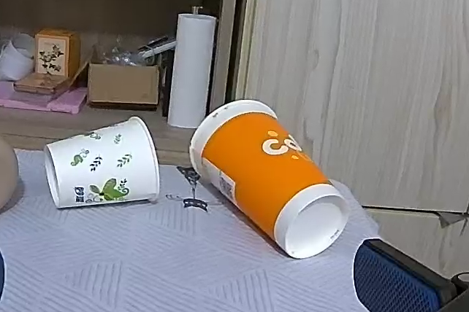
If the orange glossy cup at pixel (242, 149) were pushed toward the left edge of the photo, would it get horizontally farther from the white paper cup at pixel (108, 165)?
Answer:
no
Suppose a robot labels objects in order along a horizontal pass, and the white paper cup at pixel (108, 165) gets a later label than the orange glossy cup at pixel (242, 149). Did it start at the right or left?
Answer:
right
